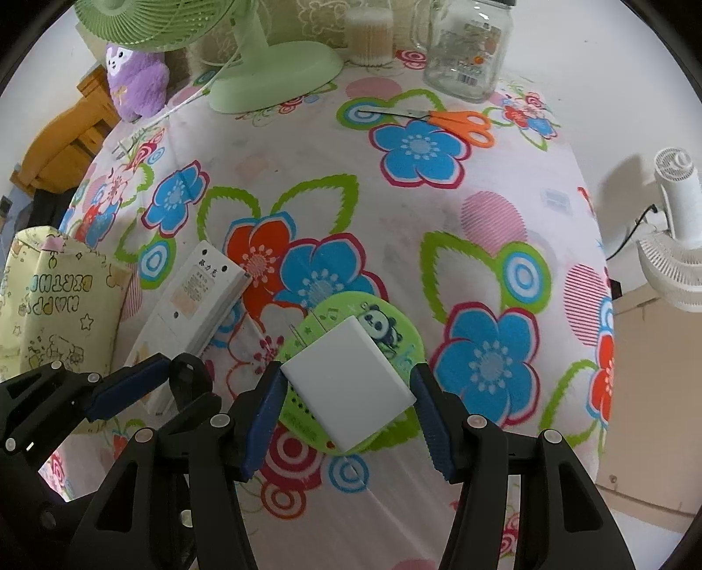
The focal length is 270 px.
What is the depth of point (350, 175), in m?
0.188
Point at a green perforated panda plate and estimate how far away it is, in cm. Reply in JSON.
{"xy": [386, 325], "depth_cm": 14.9}
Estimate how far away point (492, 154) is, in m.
0.186
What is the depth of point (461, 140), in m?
0.192
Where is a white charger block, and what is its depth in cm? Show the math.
Pixel: (349, 386)
Opposite edges: (316, 340), (381, 429)
Span in the image = sqrt((381 - 316)^2 + (429 - 340)^2) = 110 px
Physical span: about 4.5 cm
Depth = focal length * physical span / span in the image = 270 * 4.5 / 110 = 11.0 cm
